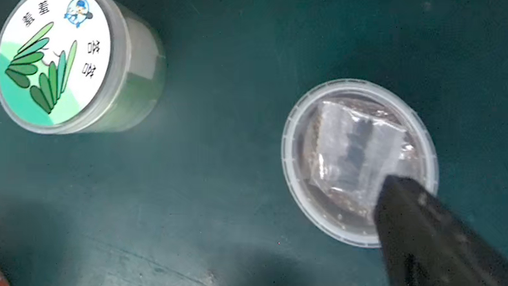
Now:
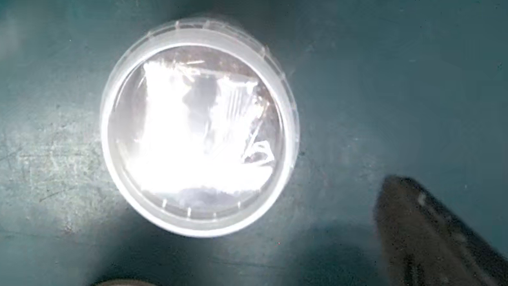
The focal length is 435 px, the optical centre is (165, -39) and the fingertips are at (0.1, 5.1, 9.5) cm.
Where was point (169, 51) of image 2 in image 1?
[339, 95]
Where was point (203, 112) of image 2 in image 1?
[361, 148]
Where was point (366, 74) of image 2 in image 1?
[493, 183]
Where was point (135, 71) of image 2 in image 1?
[314, 105]
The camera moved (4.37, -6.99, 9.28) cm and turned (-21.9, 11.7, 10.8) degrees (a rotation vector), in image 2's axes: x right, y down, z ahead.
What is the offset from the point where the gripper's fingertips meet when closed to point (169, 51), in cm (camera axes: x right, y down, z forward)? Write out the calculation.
Same point in image 1: (339, 95)
Lens distortion: small
Without the rotation = (339, 95) rotated by (21.9, -11.7, -10.8) degrees = (243, -101)
Disparity in y = -101 - 51 = -152 px
Pixels from centre = -101 - (-39) = -62 px
Depth = (focal length * move down - pixels from centre * move ahead) / disparity = (435 * (-6.99) - (-62) * 9.28) / (-152) = (-3040.65 - (-575.36)) / (-152) = -2465.29 / (-152) = 16.2 cm
Right of the camera: about 0.1 cm
Down from the camera: about 3.1 cm
From the fingertips = (right, down, depth) - fingertips = (0.1, 3.1, 16.2) - (0.1, 5.1, 9.5) = (0.0, -2.0, 6.7) cm
Would the fingertips close on that exact spot? no
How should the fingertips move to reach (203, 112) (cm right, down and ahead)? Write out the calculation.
Same point in image 1: (361, 148)
Lens distortion: small
Without the rotation = (361, 148) rotated by (21.9, -11.7, -10.8) degrees = (265, -61)
Disparity in y = -61 - 112 = -173 px
Pixels from centre = -61 - (-39) = -22 px
Depth = (focal length * move down - pixels from centre * move ahead) / disparity = (435 * (-6.99) - (-22) * 9.28) / (-173) = (-3040.65 - (-204.16)) / (-173) = -2836.49 / (-173) = 16.4 cm
Right of the camera: about 1.4 cm
Down from the camera: about 5.3 cm
From the fingertips = (right, down, depth) - fingertips = (1.4, 5.3, 16.4) - (0.1, 5.1, 9.5) = (1.3, 0.2, 6.9) cm
Would the fingertips close on that exact spot? no
